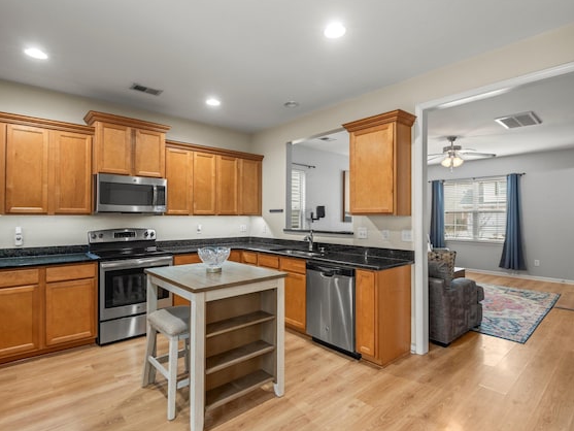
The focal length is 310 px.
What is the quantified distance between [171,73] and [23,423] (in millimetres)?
3079

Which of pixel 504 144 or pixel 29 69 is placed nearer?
pixel 29 69

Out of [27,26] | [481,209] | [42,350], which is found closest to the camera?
[27,26]

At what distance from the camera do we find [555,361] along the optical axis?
10.0 feet

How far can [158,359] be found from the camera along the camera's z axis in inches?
97.3

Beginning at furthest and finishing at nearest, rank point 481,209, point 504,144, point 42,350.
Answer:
1. point 481,209
2. point 504,144
3. point 42,350

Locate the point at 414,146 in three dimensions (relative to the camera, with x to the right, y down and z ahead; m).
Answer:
(1.31, -0.70, 3.25)

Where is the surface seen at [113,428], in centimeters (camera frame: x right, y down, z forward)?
(-112, 137, 200)

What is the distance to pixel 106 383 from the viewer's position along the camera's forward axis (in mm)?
2532

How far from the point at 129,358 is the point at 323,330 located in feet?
6.34

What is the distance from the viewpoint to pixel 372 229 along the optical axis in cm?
364

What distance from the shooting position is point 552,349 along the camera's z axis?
132 inches

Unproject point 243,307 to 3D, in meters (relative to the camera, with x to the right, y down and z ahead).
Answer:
(-0.34, 0.72, 2.42)

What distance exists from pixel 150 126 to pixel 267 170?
194cm

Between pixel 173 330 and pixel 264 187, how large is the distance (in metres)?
3.41

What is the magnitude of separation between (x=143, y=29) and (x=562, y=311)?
20.6ft

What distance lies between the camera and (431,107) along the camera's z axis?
315 centimetres

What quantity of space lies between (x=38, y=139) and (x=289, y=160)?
3.10 metres

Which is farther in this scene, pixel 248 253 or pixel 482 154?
pixel 482 154

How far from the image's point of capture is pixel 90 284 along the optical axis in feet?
10.5

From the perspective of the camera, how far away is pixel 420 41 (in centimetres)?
259

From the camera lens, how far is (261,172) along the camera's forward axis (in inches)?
206

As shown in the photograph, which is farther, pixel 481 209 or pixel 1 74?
pixel 481 209
